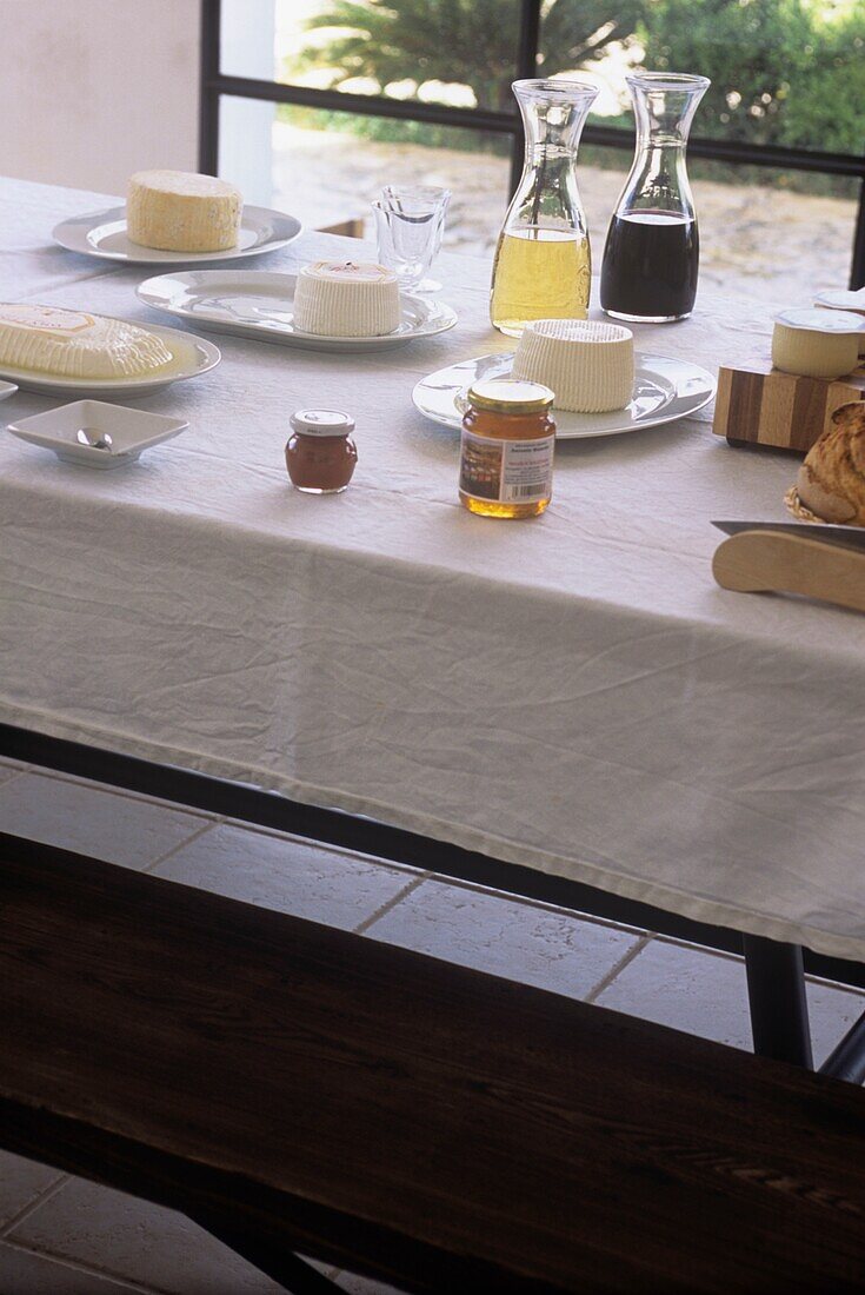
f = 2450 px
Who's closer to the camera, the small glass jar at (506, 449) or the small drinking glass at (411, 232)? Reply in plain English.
Should be the small glass jar.
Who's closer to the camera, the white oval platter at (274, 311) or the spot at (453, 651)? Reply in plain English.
Should be the spot at (453, 651).
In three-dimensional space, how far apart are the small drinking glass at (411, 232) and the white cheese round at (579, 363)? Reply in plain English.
My estimate is 0.51 metres.
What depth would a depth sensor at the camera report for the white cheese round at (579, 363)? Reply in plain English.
About 2.24 metres from the camera.
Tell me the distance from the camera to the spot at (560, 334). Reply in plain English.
2.27 metres or so.
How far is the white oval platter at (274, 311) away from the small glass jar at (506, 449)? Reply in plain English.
Approximately 0.60 metres.
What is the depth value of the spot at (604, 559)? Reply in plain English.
I'd say 2.01 metres.
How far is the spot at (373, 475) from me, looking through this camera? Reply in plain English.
Estimated at 2.14 metres.
